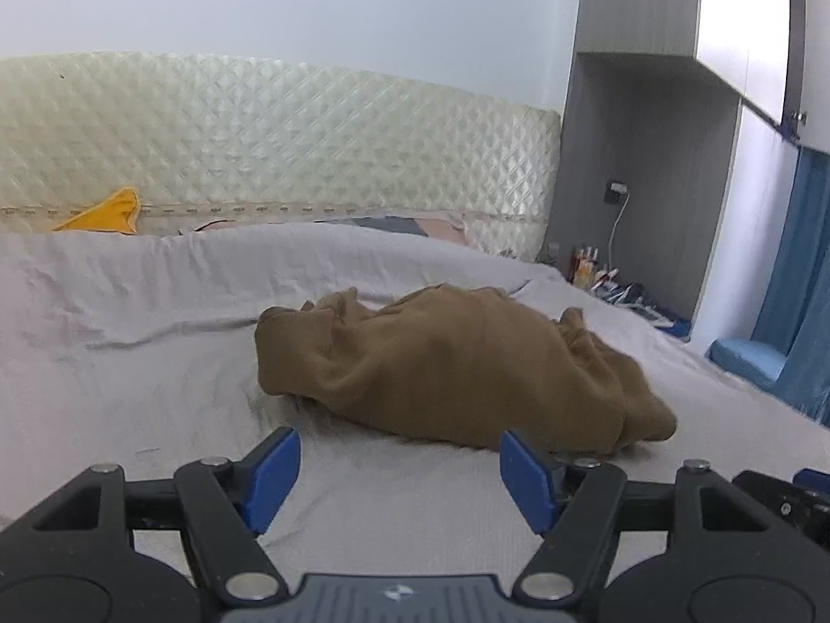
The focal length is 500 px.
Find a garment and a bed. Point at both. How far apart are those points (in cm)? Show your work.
Garment: pixel (456, 370), depth ~ 56.8 cm
Bed: pixel (35, 370), depth ~ 59.5 cm
Gap across the image ~ 60.5 cm
Depth gap = 59.5 - 56.8 = 2.7 cm
Total distance = sqrt(gap across the image**2 + depth gap**2) = sqrt(60.5**2 + 2.7**2) = 60.6 cm
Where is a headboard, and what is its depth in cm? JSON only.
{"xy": [242, 143], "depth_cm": 112.2}
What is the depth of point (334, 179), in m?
1.256
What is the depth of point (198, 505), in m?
0.080
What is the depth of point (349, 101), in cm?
121.6
